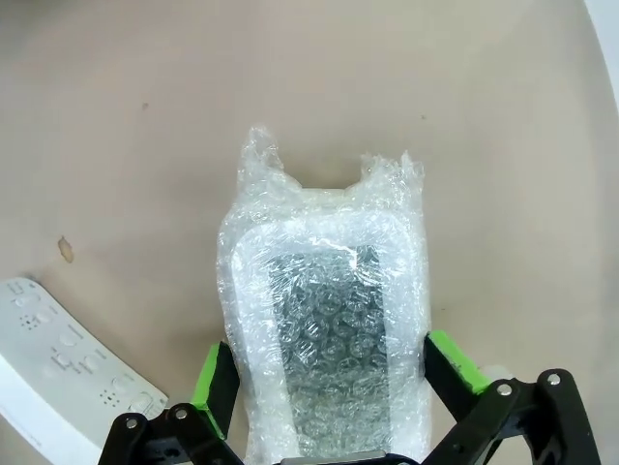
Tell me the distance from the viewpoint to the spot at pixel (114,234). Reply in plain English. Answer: The spot at pixel (114,234) appears at a camera distance of 17.5 centimeters.
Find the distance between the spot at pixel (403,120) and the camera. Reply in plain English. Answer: The picture puts the spot at pixel (403,120) at a depth of 16.9 centimeters.
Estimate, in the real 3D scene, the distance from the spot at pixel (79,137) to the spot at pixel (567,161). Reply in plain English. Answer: Between the spot at pixel (79,137) and the spot at pixel (567,161), the distance is 29.3 centimeters.
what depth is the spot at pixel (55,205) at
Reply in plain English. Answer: In this image, the depth of the spot at pixel (55,205) is roughly 17.3 centimeters.
